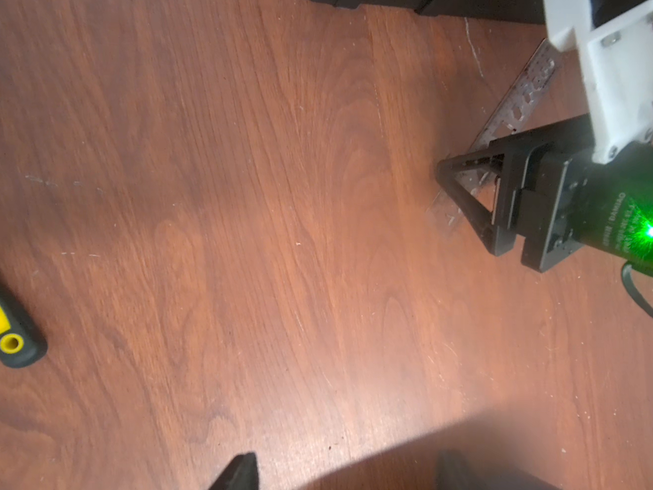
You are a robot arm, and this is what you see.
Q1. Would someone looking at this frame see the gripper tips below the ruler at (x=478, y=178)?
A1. Yes

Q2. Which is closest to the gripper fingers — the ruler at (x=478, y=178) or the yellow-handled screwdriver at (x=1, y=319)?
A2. The yellow-handled screwdriver

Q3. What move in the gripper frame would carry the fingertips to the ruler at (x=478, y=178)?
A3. Right by 9.7 cm, up by 3.0 cm and forward by 19.5 cm

